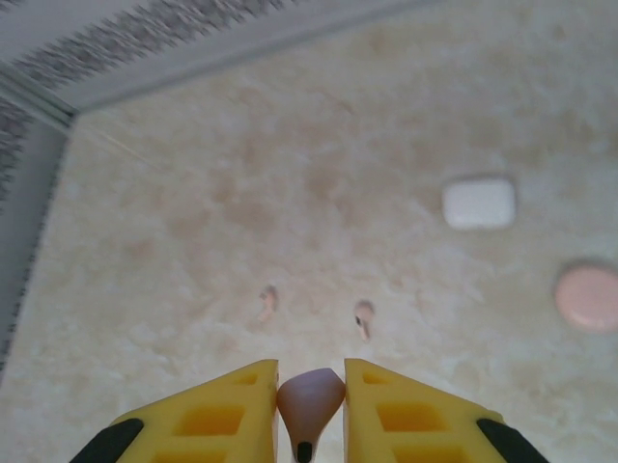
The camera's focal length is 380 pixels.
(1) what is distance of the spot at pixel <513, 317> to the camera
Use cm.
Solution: 31.1 centimeters
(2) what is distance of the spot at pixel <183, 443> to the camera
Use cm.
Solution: 5.8 centimeters
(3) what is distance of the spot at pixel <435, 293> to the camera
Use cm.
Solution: 34.2 centimeters
